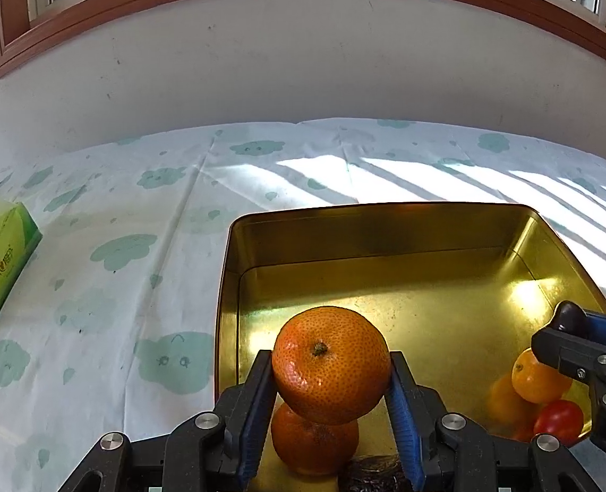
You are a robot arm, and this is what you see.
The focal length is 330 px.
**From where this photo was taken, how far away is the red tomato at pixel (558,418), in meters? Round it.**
0.12 m.

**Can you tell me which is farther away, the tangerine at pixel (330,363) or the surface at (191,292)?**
The surface at (191,292).

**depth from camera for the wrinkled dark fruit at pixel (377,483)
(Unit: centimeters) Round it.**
10 cm.

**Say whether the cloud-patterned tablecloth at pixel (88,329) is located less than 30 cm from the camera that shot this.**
Yes.

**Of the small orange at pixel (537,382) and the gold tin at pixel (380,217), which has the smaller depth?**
The small orange.

